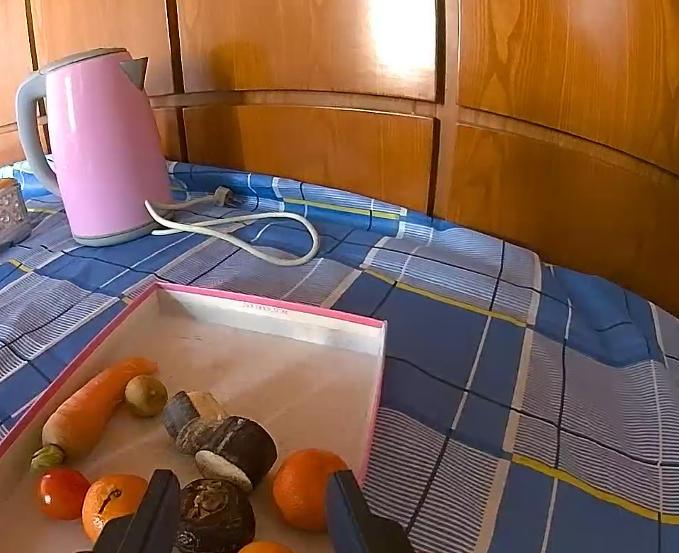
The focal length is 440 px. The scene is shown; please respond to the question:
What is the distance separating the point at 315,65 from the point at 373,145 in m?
0.12

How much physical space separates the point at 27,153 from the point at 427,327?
536 millimetres

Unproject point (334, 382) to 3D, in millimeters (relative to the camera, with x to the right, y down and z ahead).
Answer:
(-3, 70, 286)

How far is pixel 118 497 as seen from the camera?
6.05 inches

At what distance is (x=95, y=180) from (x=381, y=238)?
33.5 cm

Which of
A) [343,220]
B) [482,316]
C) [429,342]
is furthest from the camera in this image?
[343,220]

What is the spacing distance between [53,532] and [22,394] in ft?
0.44

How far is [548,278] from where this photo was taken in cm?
42.1

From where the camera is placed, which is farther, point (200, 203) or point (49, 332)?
point (200, 203)

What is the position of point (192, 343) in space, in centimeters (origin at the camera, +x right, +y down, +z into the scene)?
(-10.9, 4.9, 30.8)

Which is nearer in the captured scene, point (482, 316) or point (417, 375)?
point (417, 375)

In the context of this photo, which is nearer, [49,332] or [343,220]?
[49,332]

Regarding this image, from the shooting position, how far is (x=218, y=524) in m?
0.16

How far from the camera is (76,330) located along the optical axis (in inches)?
12.41

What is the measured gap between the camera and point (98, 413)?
8.34 inches

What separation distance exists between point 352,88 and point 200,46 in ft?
0.77

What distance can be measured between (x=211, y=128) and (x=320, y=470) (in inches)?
21.44

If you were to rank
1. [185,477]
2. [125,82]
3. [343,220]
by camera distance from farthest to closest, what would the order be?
1. [343,220]
2. [125,82]
3. [185,477]

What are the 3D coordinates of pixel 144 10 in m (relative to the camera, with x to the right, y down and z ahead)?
(-0.267, -0.435, 0.542)

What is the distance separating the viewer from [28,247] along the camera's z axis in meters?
0.48

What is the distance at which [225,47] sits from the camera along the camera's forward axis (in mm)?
535

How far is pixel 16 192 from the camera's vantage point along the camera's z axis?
49.8cm

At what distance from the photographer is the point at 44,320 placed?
0.33 m
